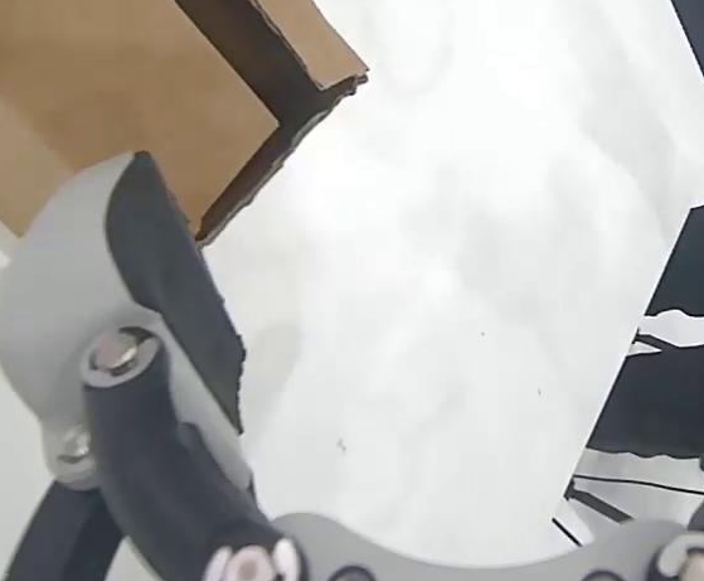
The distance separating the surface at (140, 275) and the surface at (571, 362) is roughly 309 millimetres.
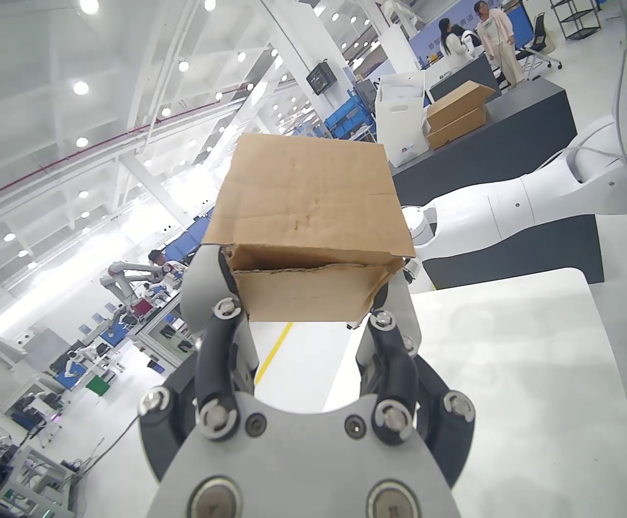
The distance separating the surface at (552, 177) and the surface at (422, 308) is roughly 463 millimetres.
